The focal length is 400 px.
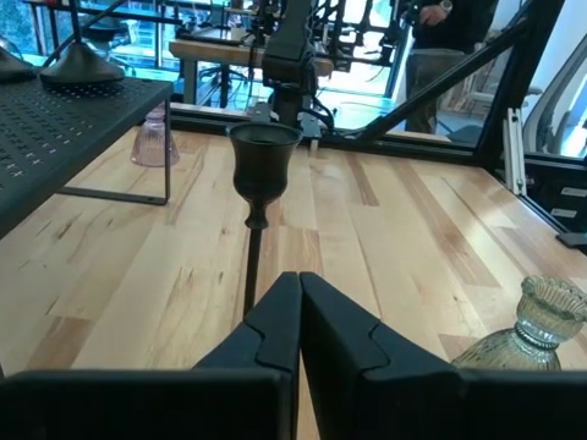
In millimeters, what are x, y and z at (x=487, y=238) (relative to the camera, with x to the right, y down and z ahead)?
(238, 24, 505)

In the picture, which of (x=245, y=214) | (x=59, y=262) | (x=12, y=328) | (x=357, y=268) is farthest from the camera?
(x=245, y=214)

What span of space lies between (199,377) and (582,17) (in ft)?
9.974

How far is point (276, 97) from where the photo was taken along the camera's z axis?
68.4 cm

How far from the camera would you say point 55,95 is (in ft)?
1.011

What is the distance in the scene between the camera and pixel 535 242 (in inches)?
20.23

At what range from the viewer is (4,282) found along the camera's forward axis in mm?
305

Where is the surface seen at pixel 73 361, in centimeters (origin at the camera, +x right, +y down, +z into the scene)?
(-14.7, 9.5, 25.3)

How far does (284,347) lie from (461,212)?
55.5cm

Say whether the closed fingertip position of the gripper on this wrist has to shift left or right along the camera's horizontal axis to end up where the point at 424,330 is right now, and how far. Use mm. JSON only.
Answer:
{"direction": "right", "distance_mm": 107}

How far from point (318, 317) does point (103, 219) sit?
0.392 meters

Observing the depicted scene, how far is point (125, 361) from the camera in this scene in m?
0.260

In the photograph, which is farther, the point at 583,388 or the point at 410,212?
the point at 410,212

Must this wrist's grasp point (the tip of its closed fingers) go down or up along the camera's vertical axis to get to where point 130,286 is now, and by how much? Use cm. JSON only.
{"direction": "down", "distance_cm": 3.6}

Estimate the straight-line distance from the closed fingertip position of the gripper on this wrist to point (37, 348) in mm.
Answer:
240

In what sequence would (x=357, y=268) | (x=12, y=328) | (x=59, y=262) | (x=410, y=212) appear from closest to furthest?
(x=12, y=328) < (x=59, y=262) < (x=357, y=268) < (x=410, y=212)

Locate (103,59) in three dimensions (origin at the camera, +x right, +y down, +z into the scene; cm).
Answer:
(-17.0, -14.4, 34.2)

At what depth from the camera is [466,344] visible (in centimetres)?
33.0

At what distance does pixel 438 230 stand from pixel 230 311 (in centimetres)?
30.2

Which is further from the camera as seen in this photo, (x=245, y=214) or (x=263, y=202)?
(x=245, y=214)

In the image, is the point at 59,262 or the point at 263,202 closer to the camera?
the point at 263,202

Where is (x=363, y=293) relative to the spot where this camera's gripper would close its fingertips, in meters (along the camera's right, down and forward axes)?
(0.062, 0.048, 0.259)

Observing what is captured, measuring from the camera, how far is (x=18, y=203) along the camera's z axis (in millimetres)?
163

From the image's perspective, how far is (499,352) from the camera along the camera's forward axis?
0.846 ft

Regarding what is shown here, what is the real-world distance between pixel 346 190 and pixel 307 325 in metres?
0.498

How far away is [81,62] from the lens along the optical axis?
1.063ft

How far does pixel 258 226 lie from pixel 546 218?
1.829 ft
